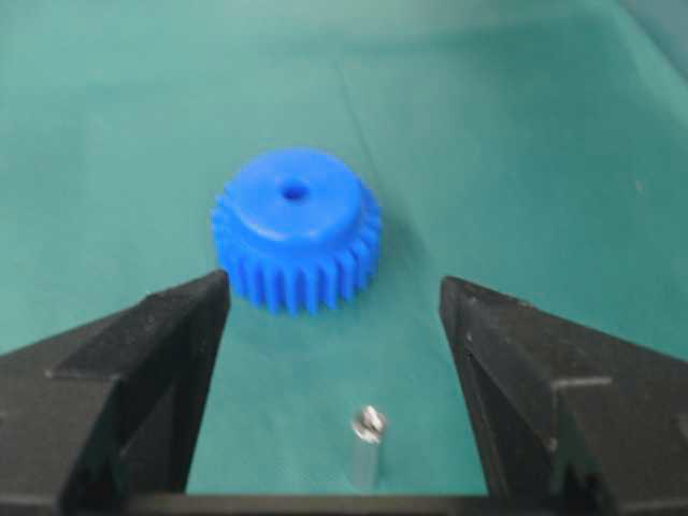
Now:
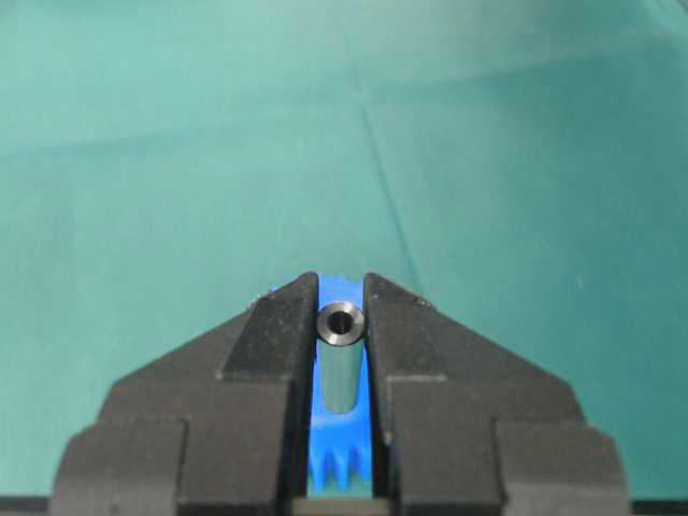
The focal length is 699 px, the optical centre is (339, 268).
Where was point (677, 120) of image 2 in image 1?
[601, 67]
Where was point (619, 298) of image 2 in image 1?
[551, 190]
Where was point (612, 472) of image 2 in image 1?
on the gripper
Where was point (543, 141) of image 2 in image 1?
[487, 82]
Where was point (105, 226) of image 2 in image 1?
[113, 144]
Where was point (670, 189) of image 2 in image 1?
[594, 115]
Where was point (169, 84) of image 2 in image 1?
[168, 44]
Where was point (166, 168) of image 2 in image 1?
[165, 103]
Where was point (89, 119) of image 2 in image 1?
[99, 69]
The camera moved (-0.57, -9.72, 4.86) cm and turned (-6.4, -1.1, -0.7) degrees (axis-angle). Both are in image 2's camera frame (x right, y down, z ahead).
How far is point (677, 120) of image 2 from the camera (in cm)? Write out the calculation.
Same point in image 1: (601, 67)
Lens distortion: small
Corrected for the turn = (601, 67) rotated by (6.4, 1.1, 0.7) degrees = (630, -19)
Shift in y = -19 - 120 = -139 px
Pixels from centre = -19 - 268 = -287 px
Depth = (focal length * move down - pixels from centre * move ahead) / shift = (699 * (-9.72) - (-287) * 4.86) / (-139) = (-6794.28 - (-1394.82)) / (-139) = -5399.46 / (-139) = 38.8 cm
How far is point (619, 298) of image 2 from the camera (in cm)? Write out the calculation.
Same point in image 1: (551, 190)
Lens distortion: small
Corrected for the turn = (551, 190) rotated by (6.4, 1.1, 0.7) degrees = (571, 112)
Shift in y = 112 - 298 = -186 px
Pixels from centre = 112 - 268 = -156 px
Depth = (focal length * move down - pixels from centre * move ahead) / shift = (699 * (-9.72) - (-156) * 4.86) / (-186) = (-6794.28 - (-758.16)) / (-186) = -6036.12 / (-186) = 32.5 cm
